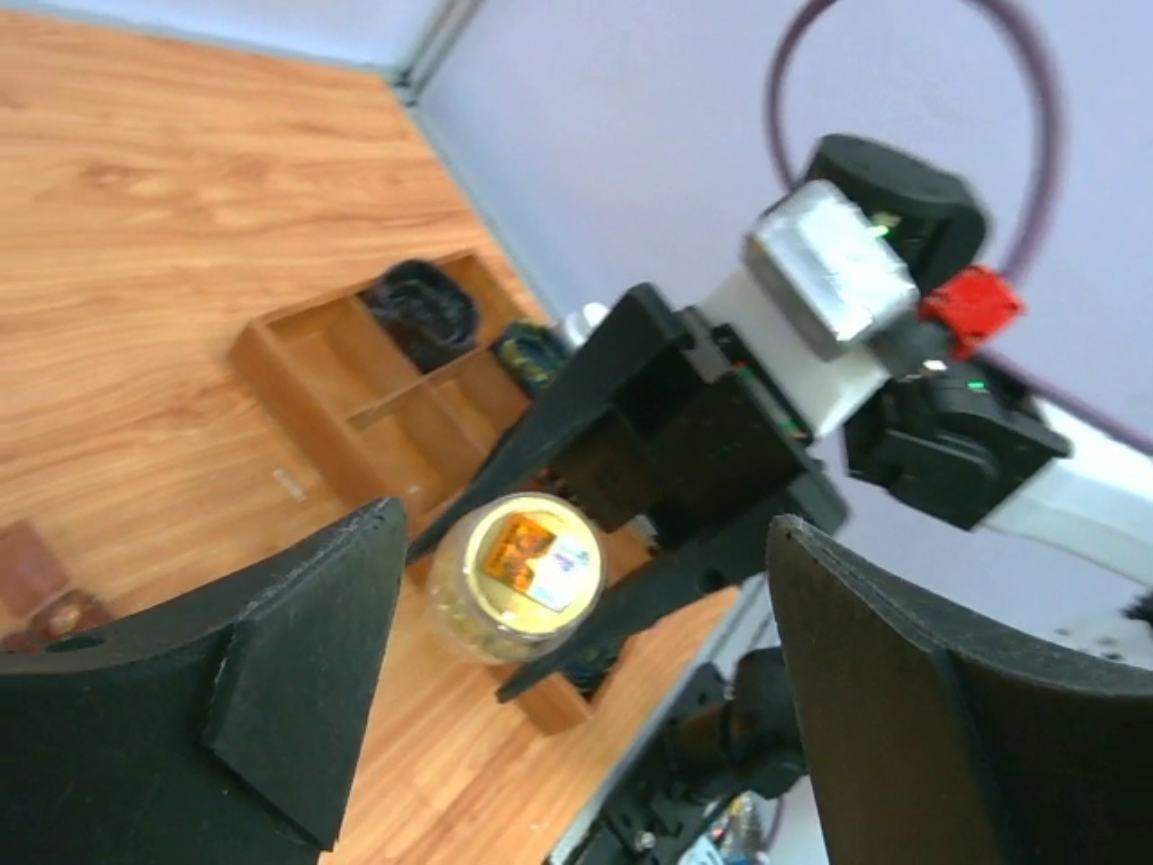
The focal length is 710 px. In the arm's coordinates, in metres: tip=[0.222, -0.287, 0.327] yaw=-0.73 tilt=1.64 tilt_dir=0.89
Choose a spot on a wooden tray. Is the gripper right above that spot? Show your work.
Wooden tray: pixel (382, 427)
Going straight down, the gripper lands at: (157, 838)
Gap right in the image ≈ 0.039 m
Gap up in the image ≈ 0.288 m
Image right, in the arm's axes = (cos(yaw), sin(yaw)) = (cos(-0.73), sin(-0.73)) = (0.745, -0.667)
Image up, in the arm's axes = (-sin(yaw), cos(yaw)) = (0.667, 0.745)
Move = gap right · image right + gap up · image up = 0.039 · (0.745, -0.667) + 0.288 · (0.667, 0.745) = (0.221, 0.189) m
Goal = tip + move = (0.222, -0.287) + (0.221, 0.189) = (0.443, -0.098) m
Distance to move = √(0.221² + 0.189²) = 0.291 m
Lined up (within 0.02 m)? 0.291 ≥ 0.02, so no
